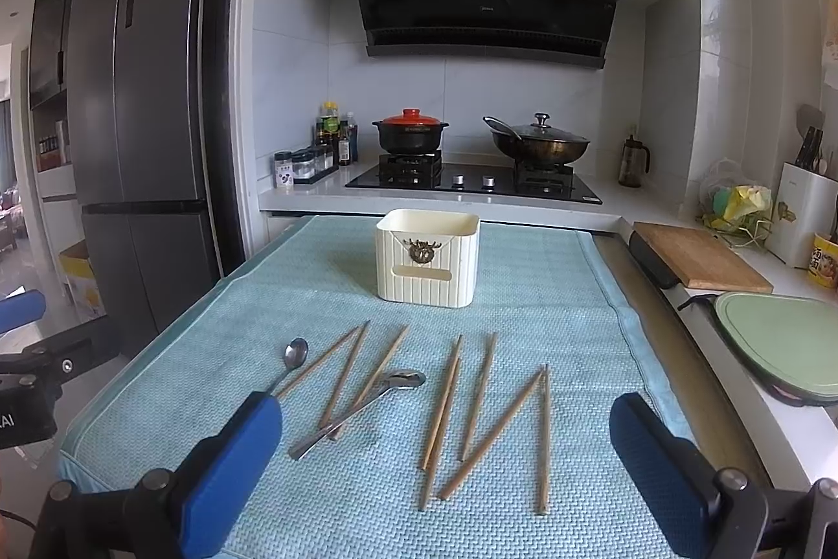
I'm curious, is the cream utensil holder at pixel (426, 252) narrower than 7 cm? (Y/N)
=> N.
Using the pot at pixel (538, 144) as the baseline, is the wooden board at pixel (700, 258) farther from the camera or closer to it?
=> Closer.
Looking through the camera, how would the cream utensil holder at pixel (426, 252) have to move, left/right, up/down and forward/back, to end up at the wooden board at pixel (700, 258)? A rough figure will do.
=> 54 cm to the right, then 0 cm down, then 5 cm forward.
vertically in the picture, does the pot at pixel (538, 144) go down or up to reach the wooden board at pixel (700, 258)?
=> Down.
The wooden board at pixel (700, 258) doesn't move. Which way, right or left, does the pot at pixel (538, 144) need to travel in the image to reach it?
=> Right.
